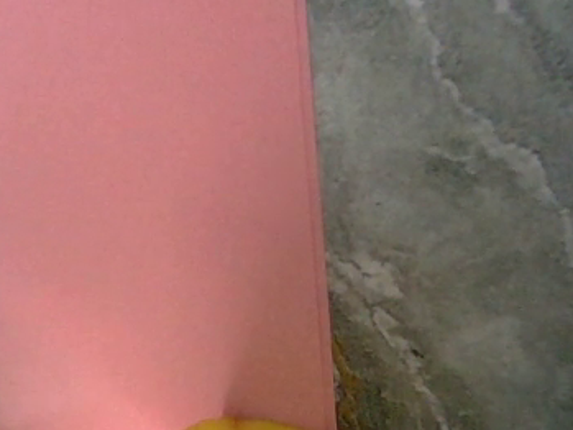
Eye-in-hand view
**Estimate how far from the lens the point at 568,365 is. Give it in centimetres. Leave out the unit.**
6.6

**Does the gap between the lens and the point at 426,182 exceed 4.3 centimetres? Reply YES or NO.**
YES

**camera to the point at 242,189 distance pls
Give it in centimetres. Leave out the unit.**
7.5

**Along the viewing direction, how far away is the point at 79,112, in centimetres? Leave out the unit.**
8.2

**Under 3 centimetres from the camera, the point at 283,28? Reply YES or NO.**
NO

